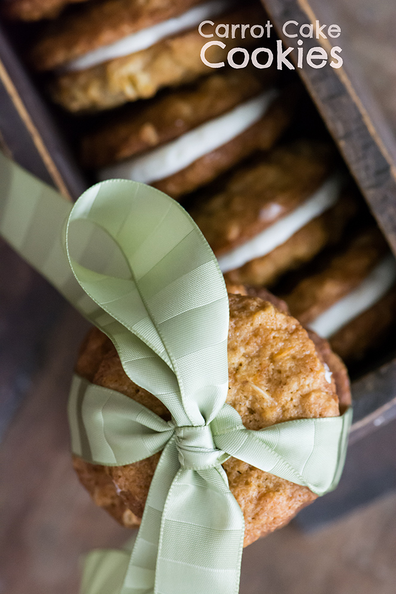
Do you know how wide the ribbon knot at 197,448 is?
To grasp the ribbon knot at 197,448, the gripper must open about 1.5 centimetres.
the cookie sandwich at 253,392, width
Side to side, the width of the cookie sandwich at 253,392 is about 6.9 centimetres.
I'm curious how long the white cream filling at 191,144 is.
The span of the white cream filling at 191,144 along its longest direction is 6.0 centimetres.
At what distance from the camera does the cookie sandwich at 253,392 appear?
The cookie sandwich at 253,392 is at a depth of 19.3 centimetres.
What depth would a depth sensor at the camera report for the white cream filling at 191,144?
In camera coordinates, the white cream filling at 191,144 has a depth of 24.0 centimetres.
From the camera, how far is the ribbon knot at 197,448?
The photo places the ribbon knot at 197,448 at a depth of 18.2 centimetres.
